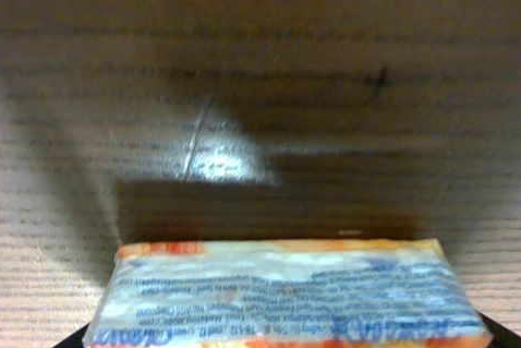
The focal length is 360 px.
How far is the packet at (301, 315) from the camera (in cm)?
6.4
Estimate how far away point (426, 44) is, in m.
0.060
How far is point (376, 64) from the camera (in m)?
0.062
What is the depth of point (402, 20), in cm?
5.8
